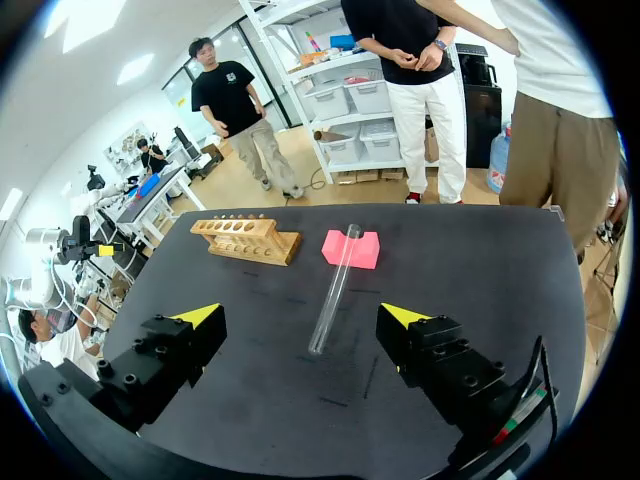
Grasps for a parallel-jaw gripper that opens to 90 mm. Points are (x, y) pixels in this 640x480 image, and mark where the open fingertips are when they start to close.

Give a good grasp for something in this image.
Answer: [[328, 280], [352, 285]]

